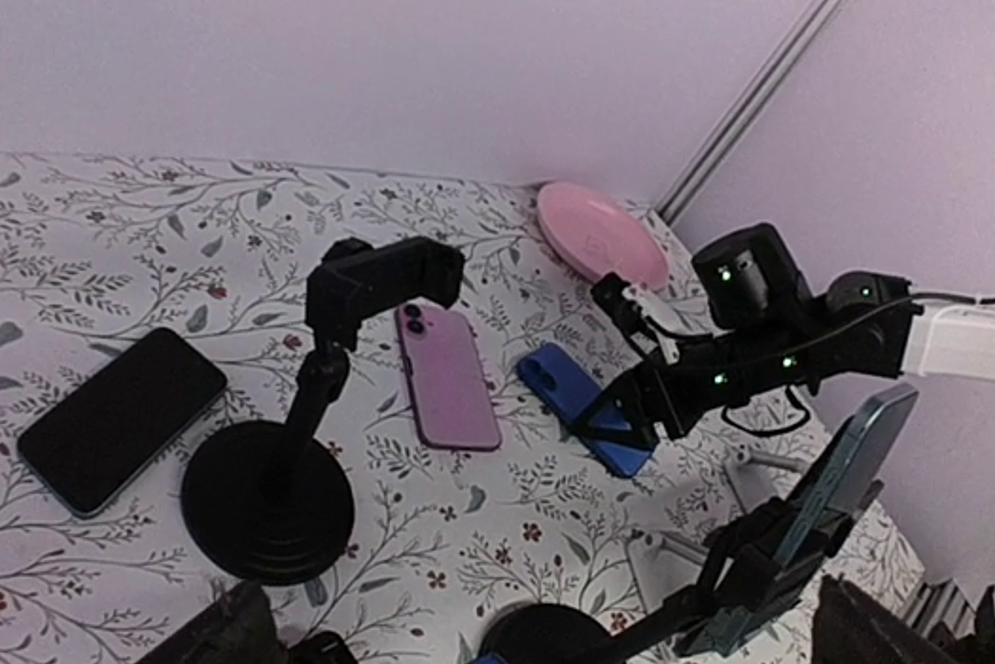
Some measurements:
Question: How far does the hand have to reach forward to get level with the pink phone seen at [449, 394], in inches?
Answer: about 14.4 in

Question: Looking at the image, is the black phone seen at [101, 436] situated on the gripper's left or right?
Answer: left

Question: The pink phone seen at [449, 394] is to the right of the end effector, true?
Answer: no

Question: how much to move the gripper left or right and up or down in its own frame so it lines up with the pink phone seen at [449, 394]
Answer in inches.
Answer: 3.0 in to the left / 7.9 in down

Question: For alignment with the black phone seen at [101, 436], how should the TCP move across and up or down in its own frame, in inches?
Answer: 10.6 in to the left / 5.0 in down

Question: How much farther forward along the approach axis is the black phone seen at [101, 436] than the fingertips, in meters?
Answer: about 0.194 m

